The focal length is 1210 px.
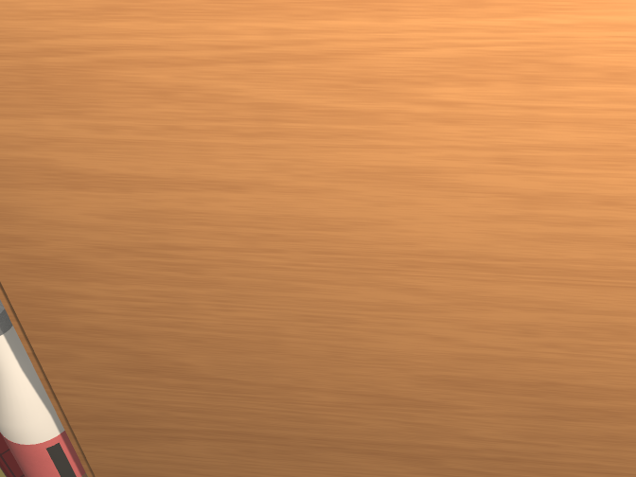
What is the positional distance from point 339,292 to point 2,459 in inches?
17.41

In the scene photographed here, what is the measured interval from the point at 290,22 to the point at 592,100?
0.135m

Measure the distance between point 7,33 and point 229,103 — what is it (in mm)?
106

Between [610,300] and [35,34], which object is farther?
[610,300]

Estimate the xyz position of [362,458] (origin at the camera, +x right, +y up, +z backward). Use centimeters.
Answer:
(2.9, -14.1, -77.2)

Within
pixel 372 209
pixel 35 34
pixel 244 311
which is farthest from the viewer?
pixel 244 311

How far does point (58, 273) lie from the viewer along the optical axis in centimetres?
68.4

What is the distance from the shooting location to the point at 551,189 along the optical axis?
0.566 m

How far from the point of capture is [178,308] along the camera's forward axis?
27.07 inches

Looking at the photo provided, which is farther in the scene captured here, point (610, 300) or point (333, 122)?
point (610, 300)

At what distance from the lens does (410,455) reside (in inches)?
29.89

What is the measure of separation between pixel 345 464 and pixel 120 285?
20.2 cm

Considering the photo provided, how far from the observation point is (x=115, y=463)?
0.833 metres

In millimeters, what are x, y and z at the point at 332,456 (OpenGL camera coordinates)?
(9, -140, -776)

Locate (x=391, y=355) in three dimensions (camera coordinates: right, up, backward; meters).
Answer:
(0.042, -0.066, -0.685)

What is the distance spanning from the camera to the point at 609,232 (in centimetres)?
58.0

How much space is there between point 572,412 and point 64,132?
32.6 cm

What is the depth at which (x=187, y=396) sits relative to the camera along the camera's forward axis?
754 millimetres

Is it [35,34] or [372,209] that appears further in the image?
[372,209]

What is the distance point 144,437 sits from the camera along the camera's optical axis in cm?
80.1

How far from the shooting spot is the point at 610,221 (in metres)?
0.575

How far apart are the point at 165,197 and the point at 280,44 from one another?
126 millimetres

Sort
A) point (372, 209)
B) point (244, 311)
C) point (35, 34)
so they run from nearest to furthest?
point (35, 34) < point (372, 209) < point (244, 311)
